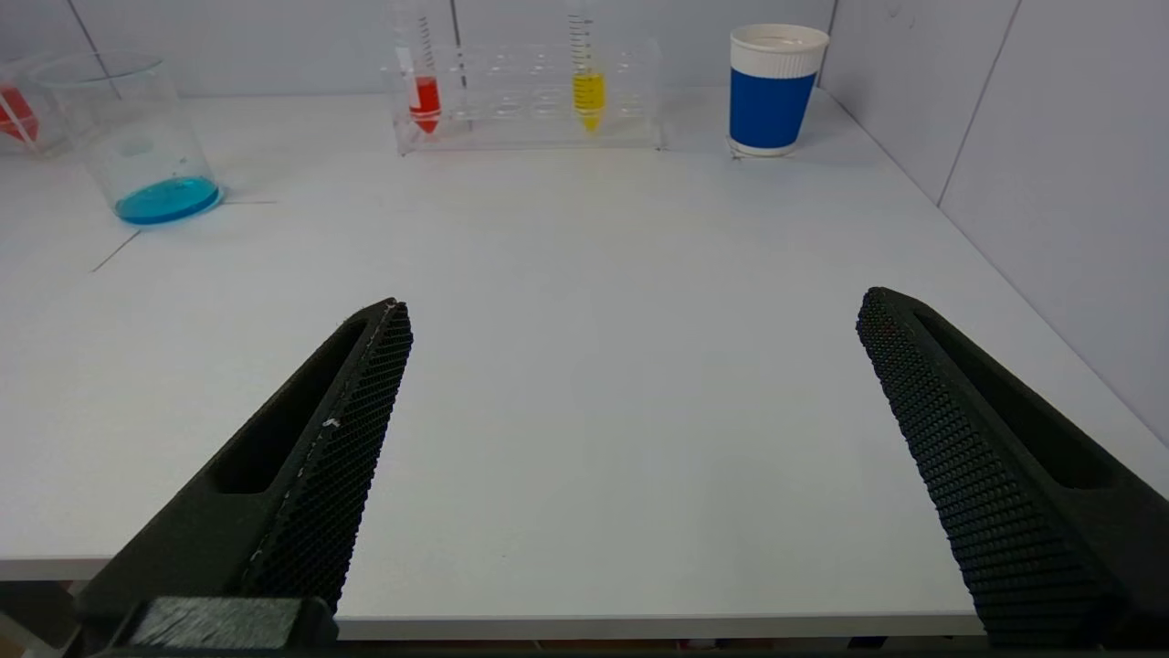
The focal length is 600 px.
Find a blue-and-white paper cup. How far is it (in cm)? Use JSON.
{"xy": [777, 51], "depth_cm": 44.9}
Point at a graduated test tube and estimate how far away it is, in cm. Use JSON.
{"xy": [586, 71], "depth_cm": 50.7}
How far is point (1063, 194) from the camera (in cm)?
31.9
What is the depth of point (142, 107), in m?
0.399
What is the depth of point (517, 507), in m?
0.247
